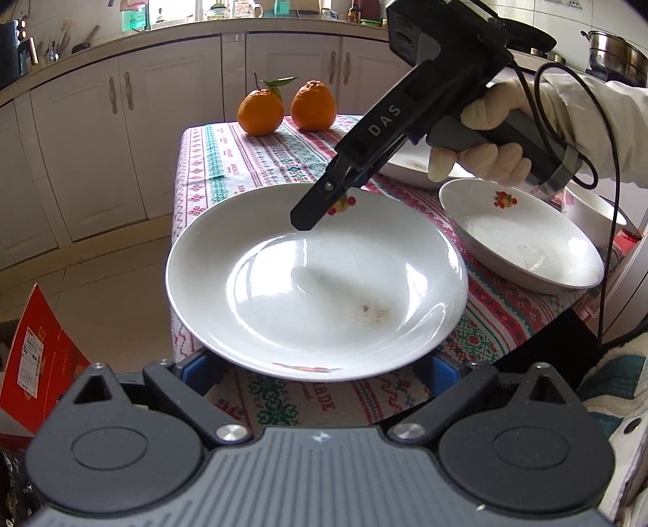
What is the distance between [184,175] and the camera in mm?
335

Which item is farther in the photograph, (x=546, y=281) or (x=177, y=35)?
(x=177, y=35)

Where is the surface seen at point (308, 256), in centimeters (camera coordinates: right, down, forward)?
(-0.9, -1.1, 20.3)

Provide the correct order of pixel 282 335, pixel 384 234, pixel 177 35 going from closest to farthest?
1. pixel 282 335
2. pixel 384 234
3. pixel 177 35

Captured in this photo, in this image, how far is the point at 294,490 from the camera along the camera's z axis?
44 mm

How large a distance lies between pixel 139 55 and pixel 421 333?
1.147 m

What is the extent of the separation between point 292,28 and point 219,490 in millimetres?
1209

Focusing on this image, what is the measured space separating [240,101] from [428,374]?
3.751ft

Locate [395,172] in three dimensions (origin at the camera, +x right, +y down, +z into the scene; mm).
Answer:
(83, -110, 316)

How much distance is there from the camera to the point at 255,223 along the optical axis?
0.697ft

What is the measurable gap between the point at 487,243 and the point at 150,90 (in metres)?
1.106

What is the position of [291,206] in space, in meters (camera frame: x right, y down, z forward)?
(-0.023, -0.050, 0.226)

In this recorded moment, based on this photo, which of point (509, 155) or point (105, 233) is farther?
point (105, 233)

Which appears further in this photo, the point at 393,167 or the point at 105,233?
the point at 105,233

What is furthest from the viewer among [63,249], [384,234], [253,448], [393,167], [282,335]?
[63,249]

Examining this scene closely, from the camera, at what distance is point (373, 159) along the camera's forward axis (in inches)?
5.91

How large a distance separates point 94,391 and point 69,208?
1275 mm

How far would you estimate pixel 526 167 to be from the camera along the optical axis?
0.172 metres

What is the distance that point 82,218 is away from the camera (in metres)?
0.934

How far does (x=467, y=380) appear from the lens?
81 mm

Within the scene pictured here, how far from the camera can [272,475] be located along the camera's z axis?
0.156 ft

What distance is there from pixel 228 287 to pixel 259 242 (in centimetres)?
4.6

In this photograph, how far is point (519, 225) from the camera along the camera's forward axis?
28.4 cm
